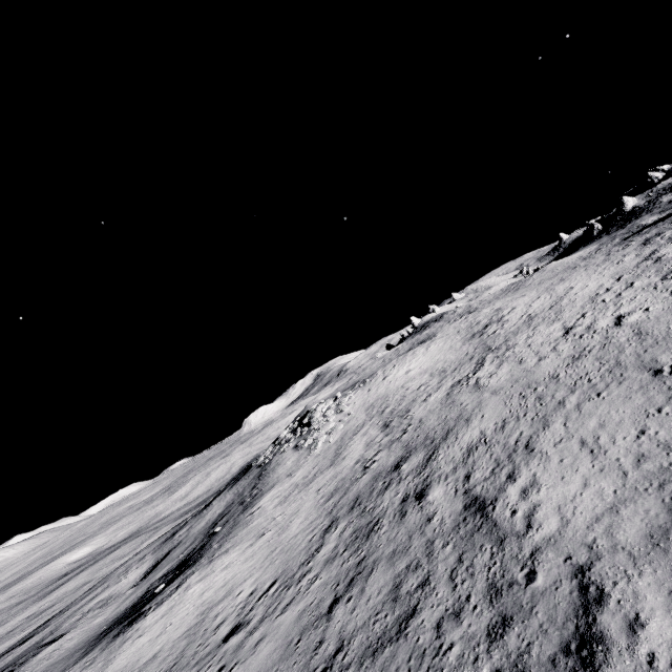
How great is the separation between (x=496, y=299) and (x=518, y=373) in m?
34.9

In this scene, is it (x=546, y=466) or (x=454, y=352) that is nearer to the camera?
(x=546, y=466)

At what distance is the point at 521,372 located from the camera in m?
21.5

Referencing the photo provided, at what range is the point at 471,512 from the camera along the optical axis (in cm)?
1309

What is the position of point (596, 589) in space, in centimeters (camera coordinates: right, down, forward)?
(632, 614, 814)

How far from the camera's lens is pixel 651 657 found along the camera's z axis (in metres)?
6.46

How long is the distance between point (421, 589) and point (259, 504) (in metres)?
19.5

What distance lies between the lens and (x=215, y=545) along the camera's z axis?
2481cm

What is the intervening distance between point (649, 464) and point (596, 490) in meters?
1.76

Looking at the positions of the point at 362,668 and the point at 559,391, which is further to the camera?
the point at 559,391

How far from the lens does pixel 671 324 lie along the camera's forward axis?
54.6ft

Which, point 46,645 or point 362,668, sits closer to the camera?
point 362,668

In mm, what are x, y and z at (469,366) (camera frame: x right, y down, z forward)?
(11032, 2552, 27688)

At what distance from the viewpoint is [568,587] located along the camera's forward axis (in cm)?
856

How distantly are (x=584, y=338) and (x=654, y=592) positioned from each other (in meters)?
16.5

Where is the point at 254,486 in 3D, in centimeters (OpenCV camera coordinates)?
(-820, 1518, 3384)

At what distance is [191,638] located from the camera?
15.9m

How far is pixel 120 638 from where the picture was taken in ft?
63.6

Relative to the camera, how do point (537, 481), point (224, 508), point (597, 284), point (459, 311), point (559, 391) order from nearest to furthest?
1. point (537, 481)
2. point (559, 391)
3. point (597, 284)
4. point (224, 508)
5. point (459, 311)

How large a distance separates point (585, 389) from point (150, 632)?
2590 cm

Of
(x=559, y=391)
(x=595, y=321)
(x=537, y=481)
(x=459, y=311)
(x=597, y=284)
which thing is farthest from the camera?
(x=459, y=311)

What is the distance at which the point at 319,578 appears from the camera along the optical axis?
14.8 metres

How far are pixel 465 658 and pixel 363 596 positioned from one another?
4.73 meters
